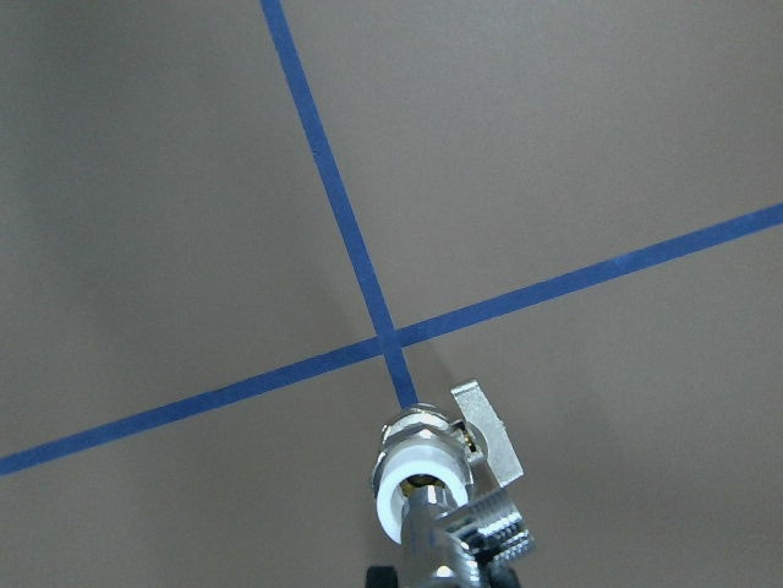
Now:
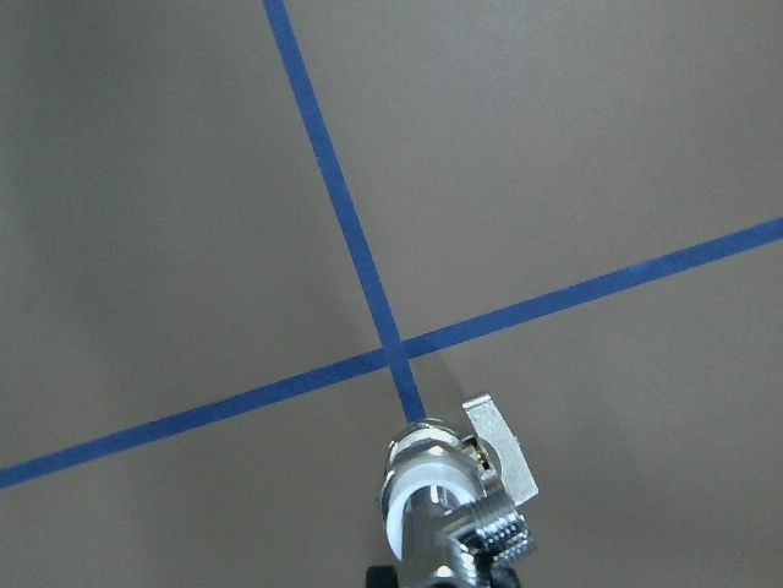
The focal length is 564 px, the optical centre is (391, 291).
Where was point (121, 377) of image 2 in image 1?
[126, 366]
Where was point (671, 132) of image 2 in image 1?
[653, 128]
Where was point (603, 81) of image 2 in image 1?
[589, 79]
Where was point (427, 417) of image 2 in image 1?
[419, 402]
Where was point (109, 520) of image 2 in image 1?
[115, 502]
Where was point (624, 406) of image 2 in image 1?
[608, 391]
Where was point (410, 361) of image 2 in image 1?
[403, 350]
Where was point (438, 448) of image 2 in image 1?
[427, 432]
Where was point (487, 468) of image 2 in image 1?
[474, 451]
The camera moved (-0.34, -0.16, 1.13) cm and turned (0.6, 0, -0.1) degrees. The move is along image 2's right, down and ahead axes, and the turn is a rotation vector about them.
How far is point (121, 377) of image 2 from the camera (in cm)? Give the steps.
In image 1: (126, 366)
Lens distortion: small
With the camera's turn undone = (126, 366) rotated by (-0.6, 0, 0.1) degrees = (125, 372)
Parallax in y = 372 − 377 = -5 px, too small to triangulate
Depth ≈ 29.6 cm
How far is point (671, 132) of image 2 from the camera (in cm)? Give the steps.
In image 1: (653, 128)
Lens distortion: small
With the camera's turn undone = (653, 128) rotated by (-0.6, 0, 0.1) degrees = (653, 135)
Parallax in x = 653 − 671 = -18 px
Pixels from centre = 653 − 391 = 262 px
Depth = (focal length × move right − pixels from centre × move ahead) ÷ parallax = (564 × (-0.34) − 262 × 1.13) ÷ (-18) = (-191.76 − 296.06) ÷ (-18) = -487.82 ÷ (-18) = 27.1 cm
